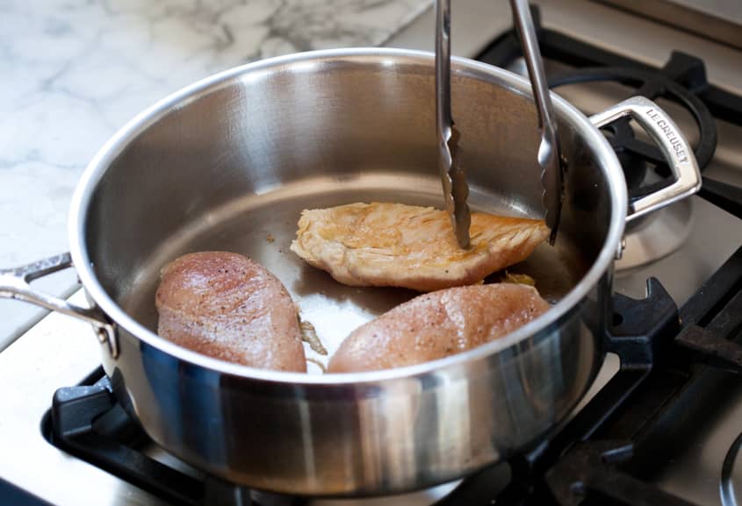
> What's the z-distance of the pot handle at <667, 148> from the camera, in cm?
I'd say 75.2 cm.
